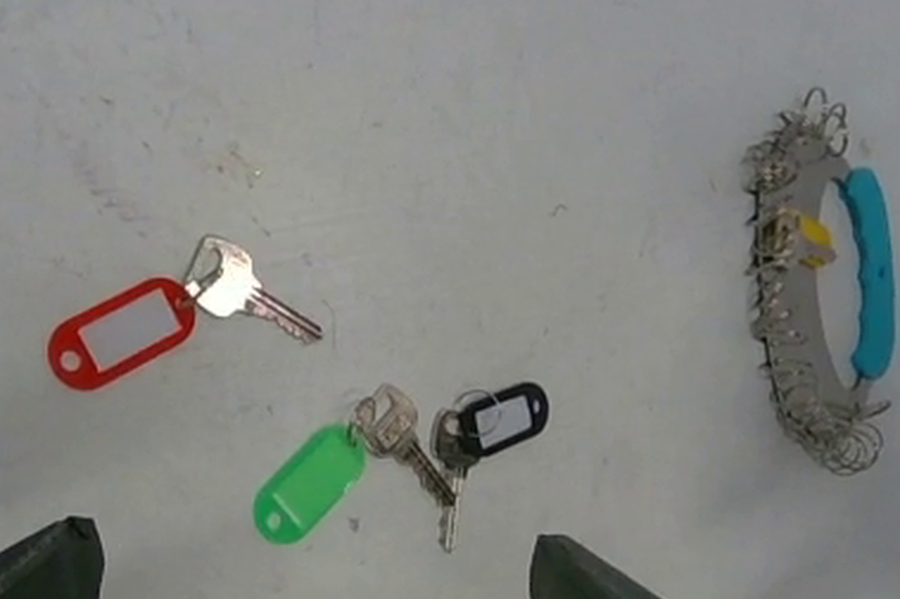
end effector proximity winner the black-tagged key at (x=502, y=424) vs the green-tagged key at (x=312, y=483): green-tagged key
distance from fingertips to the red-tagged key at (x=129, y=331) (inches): 6.1
